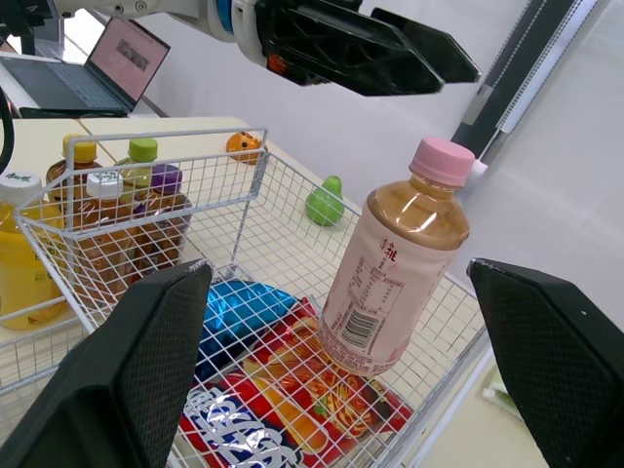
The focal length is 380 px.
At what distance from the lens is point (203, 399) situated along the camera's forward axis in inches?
10.84

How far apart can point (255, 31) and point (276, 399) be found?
0.244 metres

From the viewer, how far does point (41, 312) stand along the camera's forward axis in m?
0.339

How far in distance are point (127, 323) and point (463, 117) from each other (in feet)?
2.599

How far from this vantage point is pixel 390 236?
196 millimetres

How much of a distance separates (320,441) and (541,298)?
0.244 metres

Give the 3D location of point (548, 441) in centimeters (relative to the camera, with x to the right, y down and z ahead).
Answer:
(4.4, 3.8, 7.1)

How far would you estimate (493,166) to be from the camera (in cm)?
74.2

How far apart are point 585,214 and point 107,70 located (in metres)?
1.259

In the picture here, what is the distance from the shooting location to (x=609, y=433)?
0.198 feet

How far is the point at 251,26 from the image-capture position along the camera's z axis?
0.576 feet

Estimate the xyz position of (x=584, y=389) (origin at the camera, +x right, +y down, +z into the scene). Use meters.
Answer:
(0.044, 0.025, 0.062)

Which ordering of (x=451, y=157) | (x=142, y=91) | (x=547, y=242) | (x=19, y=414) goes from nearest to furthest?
(x=451, y=157) → (x=19, y=414) → (x=547, y=242) → (x=142, y=91)

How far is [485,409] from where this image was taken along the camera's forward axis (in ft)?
1.493

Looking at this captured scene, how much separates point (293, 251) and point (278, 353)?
0.871 feet

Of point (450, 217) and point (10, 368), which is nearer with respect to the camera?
point (450, 217)

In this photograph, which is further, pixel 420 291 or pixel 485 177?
pixel 485 177

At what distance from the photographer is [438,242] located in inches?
7.69

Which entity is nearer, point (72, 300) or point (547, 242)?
point (72, 300)

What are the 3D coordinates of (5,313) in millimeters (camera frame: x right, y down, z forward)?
(-271, 68, 331)

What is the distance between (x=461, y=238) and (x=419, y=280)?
0.103 feet

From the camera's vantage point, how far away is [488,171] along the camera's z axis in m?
0.751

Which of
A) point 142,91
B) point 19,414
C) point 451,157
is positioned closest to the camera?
point 451,157
